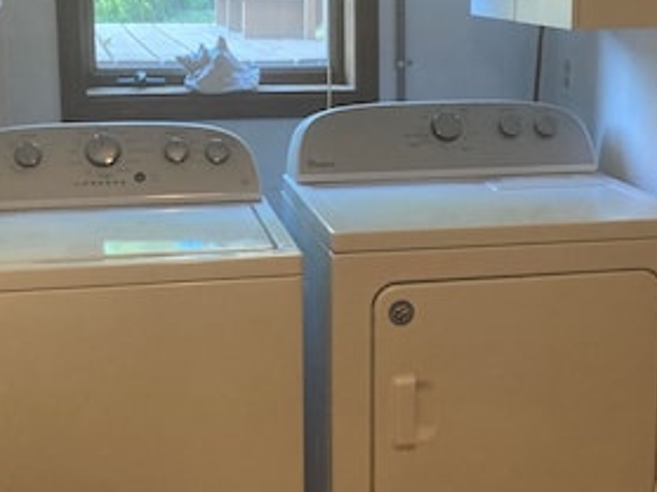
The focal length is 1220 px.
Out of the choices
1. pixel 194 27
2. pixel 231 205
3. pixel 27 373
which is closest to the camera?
pixel 27 373

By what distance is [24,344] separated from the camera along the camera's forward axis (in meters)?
2.17

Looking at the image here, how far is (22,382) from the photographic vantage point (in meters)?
2.19

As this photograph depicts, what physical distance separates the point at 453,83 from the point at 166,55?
0.74 meters

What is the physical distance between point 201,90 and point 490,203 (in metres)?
0.90

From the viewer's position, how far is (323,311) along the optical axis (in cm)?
237

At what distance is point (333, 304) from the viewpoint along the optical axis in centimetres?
229

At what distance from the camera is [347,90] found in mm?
3167

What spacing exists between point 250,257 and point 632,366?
0.80m

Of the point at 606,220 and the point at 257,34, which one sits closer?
the point at 606,220

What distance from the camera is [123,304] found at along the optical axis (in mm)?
2178

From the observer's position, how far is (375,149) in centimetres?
282

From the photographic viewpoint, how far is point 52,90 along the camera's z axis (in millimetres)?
3029

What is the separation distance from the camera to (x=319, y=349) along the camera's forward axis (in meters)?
2.47

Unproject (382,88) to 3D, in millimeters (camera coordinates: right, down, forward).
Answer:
(142, -412, 3175)

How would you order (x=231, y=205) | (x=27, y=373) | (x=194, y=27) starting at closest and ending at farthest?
1. (x=27, y=373)
2. (x=231, y=205)
3. (x=194, y=27)

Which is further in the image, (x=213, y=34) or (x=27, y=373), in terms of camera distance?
(x=213, y=34)

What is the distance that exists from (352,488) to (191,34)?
1.33 meters

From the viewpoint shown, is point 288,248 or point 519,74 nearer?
point 288,248

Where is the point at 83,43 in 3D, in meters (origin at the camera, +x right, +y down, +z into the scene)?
(-0.60, -0.50, 3.05)

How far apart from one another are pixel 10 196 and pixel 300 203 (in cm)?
61

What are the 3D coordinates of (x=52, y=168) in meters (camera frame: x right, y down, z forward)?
(-0.58, -0.17, 2.65)

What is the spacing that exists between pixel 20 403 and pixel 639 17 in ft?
4.44
